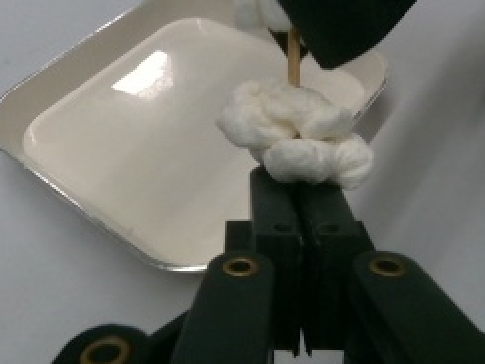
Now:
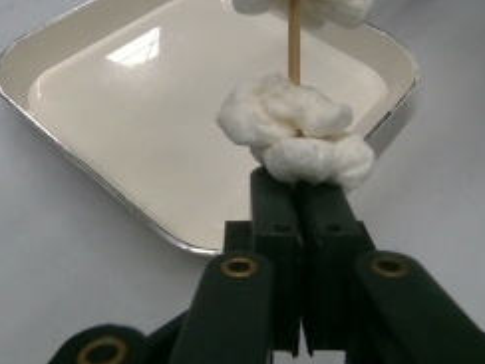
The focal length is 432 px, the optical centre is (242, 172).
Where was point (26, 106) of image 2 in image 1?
[20, 152]
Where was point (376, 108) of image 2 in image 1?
[355, 110]
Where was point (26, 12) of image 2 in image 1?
[19, 65]
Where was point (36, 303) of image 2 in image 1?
[33, 334]
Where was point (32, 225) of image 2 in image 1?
[28, 261]
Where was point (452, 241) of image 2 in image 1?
[439, 232]
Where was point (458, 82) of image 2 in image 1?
[437, 74]
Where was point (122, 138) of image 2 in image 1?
[109, 170]
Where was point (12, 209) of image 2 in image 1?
[10, 249]
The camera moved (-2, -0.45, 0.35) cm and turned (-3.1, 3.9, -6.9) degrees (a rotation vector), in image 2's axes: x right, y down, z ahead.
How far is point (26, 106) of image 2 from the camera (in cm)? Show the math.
In image 1: (20, 152)
Lens distortion: small
Without the rotation = (20, 152) rotated by (3.1, -3.9, 6.9) degrees = (-14, 98)
Disparity in x = -14 − 26 = -40 px
Pixels from centre = -14 − 242 = -256 px
Depth = (focal length × move right − pixels from centre × move ahead) ÷ disparity = (432 × (-2) − (-256) × 0.35) ÷ (-40) = (-864 − (-89.6)) ÷ (-40) = -774.4 ÷ (-40) = 19.4 cm
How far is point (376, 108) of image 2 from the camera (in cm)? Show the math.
In image 1: (355, 110)
Lens distortion: small
Without the rotation = (355, 110) rotated by (3.1, -3.9, 6.9) degrees = (333, 99)
Disparity in x = 333 − 376 = -43 px
Pixels from centre = 333 − 242 = 91 px
Depth = (focal length × move right − pixels from centre × move ahead) ÷ disparity = (432 × (-2) − 91 × 0.35) ÷ (-43) = (-864 − 31.85) ÷ (-43) = -895.85 ÷ (-43) = 20.8 cm
